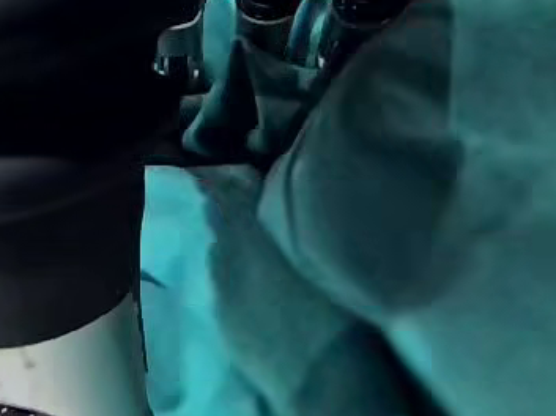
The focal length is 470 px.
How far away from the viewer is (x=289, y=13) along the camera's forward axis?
0.364 ft

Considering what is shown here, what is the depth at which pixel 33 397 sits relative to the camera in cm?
6.2

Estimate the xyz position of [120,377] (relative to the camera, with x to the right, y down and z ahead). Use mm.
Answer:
(-23, 25, 67)

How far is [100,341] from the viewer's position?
2.55 inches

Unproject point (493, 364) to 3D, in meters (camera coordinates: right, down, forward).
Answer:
(0.046, 0.034, 0.109)

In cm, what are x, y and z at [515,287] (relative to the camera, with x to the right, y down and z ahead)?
(5.2, 1.8, 11.2)

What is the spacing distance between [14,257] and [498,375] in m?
0.10

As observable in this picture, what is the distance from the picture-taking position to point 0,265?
0.06m

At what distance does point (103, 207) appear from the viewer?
5.8 centimetres

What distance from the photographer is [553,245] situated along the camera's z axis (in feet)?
0.37

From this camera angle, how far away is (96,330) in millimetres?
64

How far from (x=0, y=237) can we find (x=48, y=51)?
2.4 centimetres

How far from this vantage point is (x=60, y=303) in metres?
0.06

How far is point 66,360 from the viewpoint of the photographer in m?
0.06
